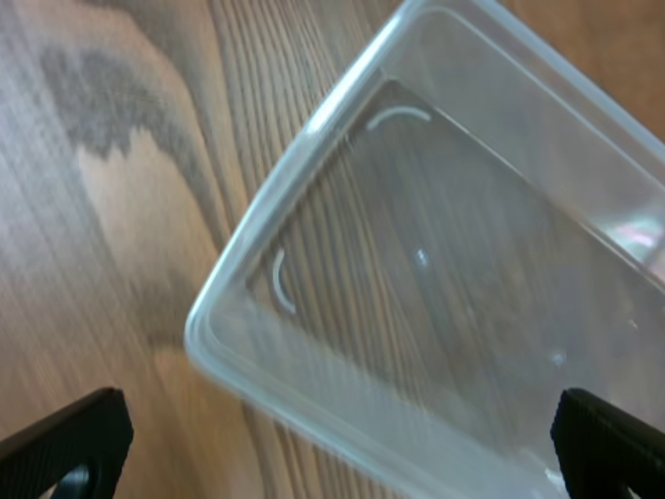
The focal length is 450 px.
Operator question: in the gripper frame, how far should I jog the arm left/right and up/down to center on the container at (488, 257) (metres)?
It's 0.094 m right and 0.060 m down.
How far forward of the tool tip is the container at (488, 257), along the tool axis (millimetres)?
About 191 mm, forward only.
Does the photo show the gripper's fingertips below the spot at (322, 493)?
No.
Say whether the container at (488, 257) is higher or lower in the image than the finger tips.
In the image, the container at (488, 257) appears higher than the finger tips.
